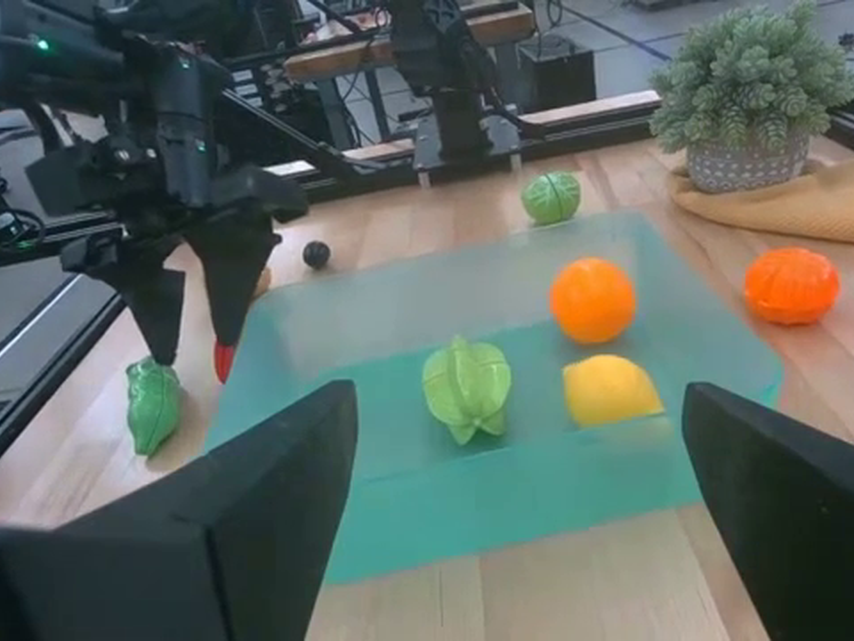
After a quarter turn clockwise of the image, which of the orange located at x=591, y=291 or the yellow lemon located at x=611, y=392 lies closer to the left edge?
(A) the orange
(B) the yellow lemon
B
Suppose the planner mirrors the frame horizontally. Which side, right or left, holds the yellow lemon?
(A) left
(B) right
A
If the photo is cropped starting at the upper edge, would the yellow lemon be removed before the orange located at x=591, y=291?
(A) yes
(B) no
B
